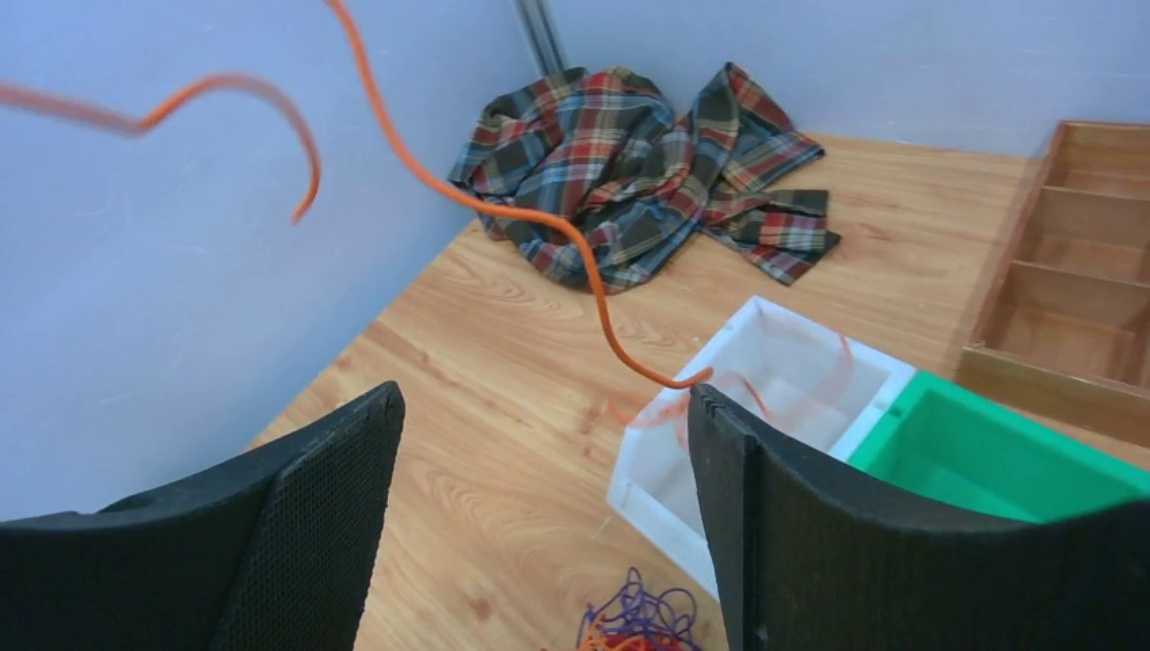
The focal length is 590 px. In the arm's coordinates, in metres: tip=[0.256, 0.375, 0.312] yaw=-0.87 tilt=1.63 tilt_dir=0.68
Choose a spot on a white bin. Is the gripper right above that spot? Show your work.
White bin: pixel (827, 387)
Where the gripper would land: below the image
Error right in the image ≈ 0.116 m
Error up in the image ≈ 0.169 m
Image right, in the arm's axes = (cos(yaw), sin(yaw)) = (cos(-0.87), sin(-0.87)) = (0.645, -0.764)
Image up, in the arm's axes = (-sin(yaw), cos(yaw)) = (0.764, 0.645)
Move = error right * image right + error up * image up = 0.116 * (0.645, -0.764) + 0.169 * (0.764, 0.645) = (0.204, 0.020) m
New position = tip + move = (0.256, 0.375) + (0.204, 0.020) = (0.460, 0.395) m
Distance to move = sqrt(0.204^2 + 0.020^2) = 0.205 m
Lined up (within 0.02 m)? 0.205 >= 0.02, so no
